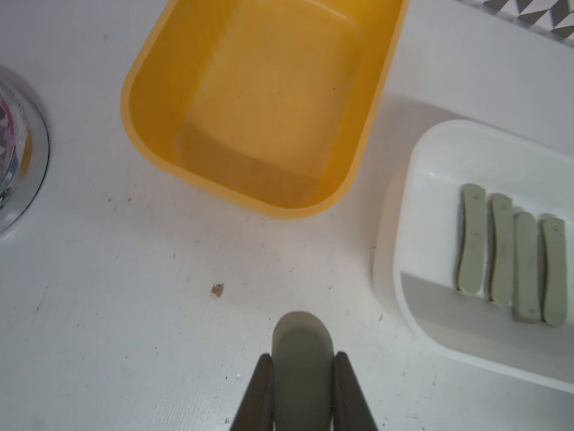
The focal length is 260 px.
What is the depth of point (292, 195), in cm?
23.9
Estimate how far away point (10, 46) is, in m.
0.244
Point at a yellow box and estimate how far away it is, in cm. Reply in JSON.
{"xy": [254, 84], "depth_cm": 25.4}
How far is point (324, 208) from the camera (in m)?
0.175
